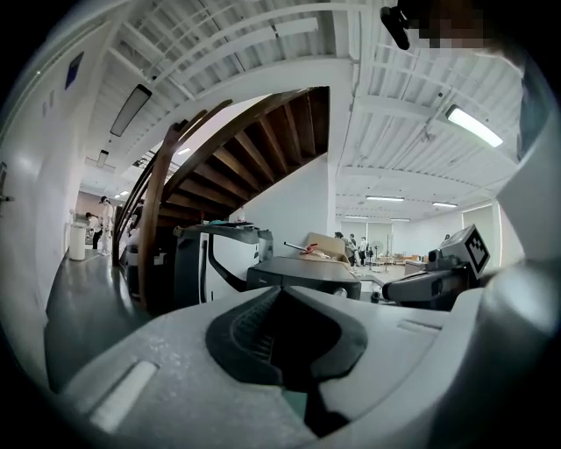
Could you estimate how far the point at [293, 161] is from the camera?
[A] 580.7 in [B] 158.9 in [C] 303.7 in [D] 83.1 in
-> D
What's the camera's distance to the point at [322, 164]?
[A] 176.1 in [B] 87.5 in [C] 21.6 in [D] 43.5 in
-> B
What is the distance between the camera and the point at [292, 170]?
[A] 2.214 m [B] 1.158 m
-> A
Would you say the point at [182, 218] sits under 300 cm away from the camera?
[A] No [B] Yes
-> B
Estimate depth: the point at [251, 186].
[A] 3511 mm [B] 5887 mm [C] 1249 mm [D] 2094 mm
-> D
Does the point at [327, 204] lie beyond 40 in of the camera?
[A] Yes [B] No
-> A
